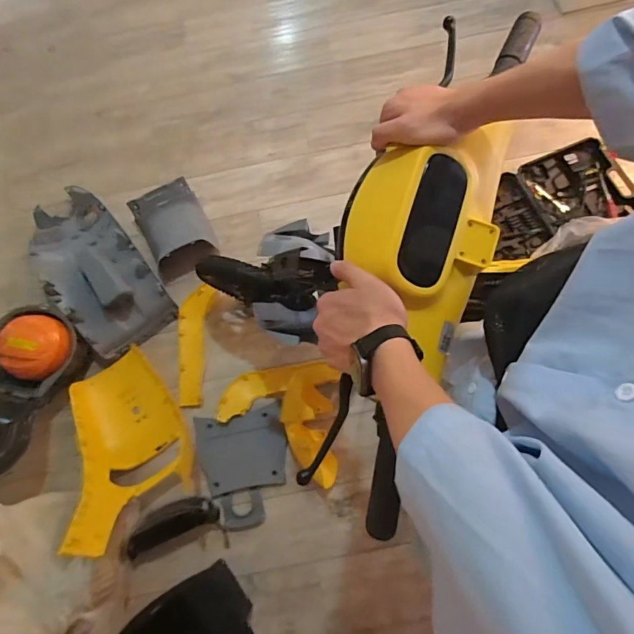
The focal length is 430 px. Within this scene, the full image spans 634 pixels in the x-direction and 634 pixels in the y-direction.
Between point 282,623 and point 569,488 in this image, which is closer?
point 569,488

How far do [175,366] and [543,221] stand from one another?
54.41 inches

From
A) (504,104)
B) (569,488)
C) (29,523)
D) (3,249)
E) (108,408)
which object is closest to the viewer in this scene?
(569,488)

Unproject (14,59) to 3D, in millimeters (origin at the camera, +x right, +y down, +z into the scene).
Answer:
(-1245, -1059, 1789)

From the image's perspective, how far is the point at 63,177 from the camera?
161.5 centimetres

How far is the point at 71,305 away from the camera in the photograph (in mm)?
1357

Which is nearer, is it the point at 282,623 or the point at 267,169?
the point at 282,623

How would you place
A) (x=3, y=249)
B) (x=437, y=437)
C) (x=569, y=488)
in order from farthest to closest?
(x=3, y=249) > (x=437, y=437) > (x=569, y=488)

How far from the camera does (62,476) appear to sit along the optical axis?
1.327 m

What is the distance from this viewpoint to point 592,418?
0.882 ft

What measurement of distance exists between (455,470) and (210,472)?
1225 millimetres

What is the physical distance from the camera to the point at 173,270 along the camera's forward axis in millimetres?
1502

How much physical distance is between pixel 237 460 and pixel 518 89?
4.094ft

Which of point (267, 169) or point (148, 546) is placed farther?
point (267, 169)

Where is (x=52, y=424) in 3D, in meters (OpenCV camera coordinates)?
(-0.816, 0.333, 1.340)

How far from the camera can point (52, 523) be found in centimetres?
125.3

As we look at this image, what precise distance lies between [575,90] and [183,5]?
2.114 meters

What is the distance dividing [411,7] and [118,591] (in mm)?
2466

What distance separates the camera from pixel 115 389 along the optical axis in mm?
1418

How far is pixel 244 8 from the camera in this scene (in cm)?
198.3

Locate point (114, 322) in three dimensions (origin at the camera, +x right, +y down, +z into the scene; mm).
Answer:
(-667, 18, 1430)

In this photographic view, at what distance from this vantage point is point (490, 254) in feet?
1.562

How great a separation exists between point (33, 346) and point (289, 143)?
1.153 metres
